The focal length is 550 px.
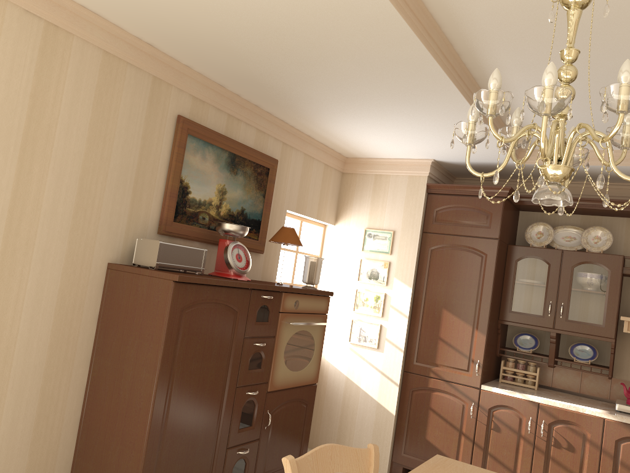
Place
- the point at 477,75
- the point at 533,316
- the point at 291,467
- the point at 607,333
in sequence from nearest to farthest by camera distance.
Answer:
the point at 291,467, the point at 477,75, the point at 607,333, the point at 533,316

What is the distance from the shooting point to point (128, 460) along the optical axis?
8.30 ft

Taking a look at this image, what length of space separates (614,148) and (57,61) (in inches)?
136

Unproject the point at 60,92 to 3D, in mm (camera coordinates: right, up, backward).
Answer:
(-1164, 657, -2497)

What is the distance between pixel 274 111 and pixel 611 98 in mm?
2713

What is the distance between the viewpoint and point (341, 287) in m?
4.66

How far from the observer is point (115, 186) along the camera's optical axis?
2.80 meters

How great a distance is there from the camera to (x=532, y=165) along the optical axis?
411cm

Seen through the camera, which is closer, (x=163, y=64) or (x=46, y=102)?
(x=46, y=102)

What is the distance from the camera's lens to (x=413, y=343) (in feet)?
14.1

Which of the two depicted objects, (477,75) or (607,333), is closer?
(477,75)

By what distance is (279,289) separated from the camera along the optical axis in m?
3.24

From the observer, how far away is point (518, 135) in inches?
54.5

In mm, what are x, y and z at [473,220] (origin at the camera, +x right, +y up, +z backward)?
(1221, 121, -4204)

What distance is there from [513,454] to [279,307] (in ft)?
6.65

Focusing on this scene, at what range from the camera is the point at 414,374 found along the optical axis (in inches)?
168

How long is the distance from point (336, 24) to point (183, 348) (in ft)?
5.40

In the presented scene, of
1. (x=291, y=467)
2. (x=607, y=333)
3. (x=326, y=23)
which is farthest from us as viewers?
(x=607, y=333)

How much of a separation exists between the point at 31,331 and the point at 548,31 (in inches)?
103

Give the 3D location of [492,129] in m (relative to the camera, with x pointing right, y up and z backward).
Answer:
(0.44, 0.27, -1.37)

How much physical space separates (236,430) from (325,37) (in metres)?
2.12

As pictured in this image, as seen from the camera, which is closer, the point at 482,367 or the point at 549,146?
the point at 549,146

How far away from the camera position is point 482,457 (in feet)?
12.9
